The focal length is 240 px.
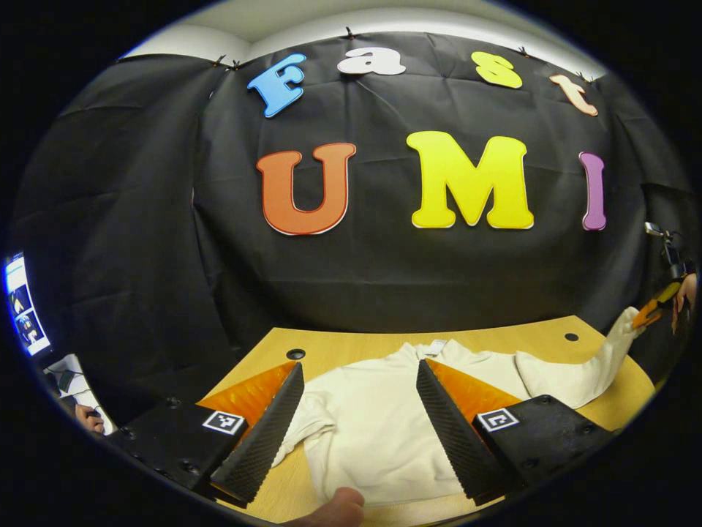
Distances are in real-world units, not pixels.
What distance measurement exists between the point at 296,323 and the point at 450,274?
0.516 metres

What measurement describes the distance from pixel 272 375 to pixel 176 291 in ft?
2.558

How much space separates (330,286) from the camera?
670 millimetres

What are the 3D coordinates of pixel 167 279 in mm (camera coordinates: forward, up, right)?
(623, -54, -632)

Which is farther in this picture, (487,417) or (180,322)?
(180,322)

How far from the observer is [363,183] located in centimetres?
59.6

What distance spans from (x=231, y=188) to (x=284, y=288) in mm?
413

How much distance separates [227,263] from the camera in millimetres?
739

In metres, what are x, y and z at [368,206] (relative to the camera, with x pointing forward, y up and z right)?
(0.604, 0.174, 0.045)

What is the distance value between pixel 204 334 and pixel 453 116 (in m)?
1.161

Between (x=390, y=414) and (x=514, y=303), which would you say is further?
(x=514, y=303)

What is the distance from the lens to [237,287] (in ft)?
2.516

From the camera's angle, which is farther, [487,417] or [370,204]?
[370,204]

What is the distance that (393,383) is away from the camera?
16.64 inches

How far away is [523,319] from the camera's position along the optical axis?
0.575 m

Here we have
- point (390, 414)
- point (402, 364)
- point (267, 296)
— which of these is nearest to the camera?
point (390, 414)

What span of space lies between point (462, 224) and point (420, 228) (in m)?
0.112

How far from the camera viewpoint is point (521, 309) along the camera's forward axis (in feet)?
1.864

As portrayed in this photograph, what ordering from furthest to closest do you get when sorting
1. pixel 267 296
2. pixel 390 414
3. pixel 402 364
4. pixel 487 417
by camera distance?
pixel 267 296 > pixel 402 364 > pixel 390 414 > pixel 487 417

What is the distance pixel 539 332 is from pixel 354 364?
0.564 m

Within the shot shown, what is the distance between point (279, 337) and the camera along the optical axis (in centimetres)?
68.6

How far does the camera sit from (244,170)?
0.657 metres

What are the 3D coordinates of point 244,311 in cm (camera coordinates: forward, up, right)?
(78.3, -19.6, -39.4)
